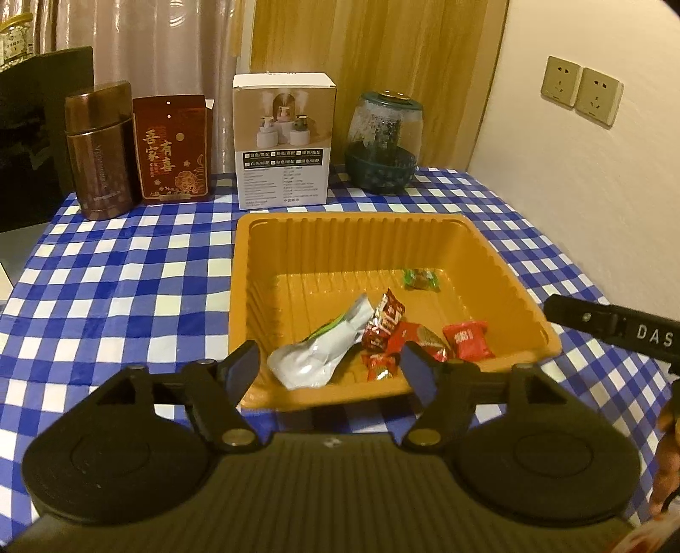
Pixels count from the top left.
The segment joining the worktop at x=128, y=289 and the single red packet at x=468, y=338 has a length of 35.5 cm.
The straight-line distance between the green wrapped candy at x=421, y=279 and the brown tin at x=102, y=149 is 45.6 cm.
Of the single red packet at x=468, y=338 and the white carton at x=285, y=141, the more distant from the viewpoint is the white carton.
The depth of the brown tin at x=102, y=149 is 33.1 cm.
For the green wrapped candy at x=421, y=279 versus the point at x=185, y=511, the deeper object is the green wrapped candy at x=421, y=279.
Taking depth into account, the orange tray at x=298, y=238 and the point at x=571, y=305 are 26.6 cm apart.
